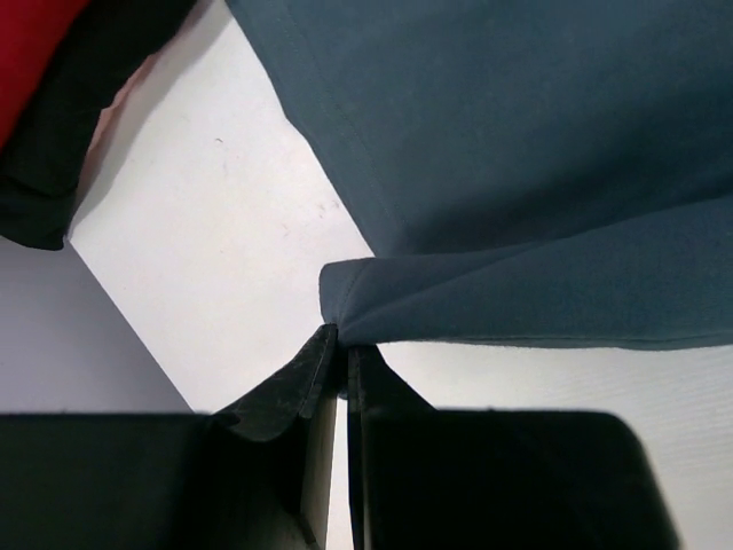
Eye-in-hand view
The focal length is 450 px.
<question>How far does the surface at column 101, row 120 lie from the point of view of this shot? I need it in centimetres. A rough figure will do. Write numbers in words.</question>
<answer>twenty-eight centimetres</answer>
<question>Tell me which of the surface at column 92, row 188 and the surface at column 415, row 191 sits nearer to the lens.</question>
<answer>the surface at column 415, row 191</answer>
<question>what is distance of the surface at column 87, row 317 to the camera
I need it in centimetres. A rough figure will do. Write numbers in words.</question>
<answer>forty-one centimetres</answer>
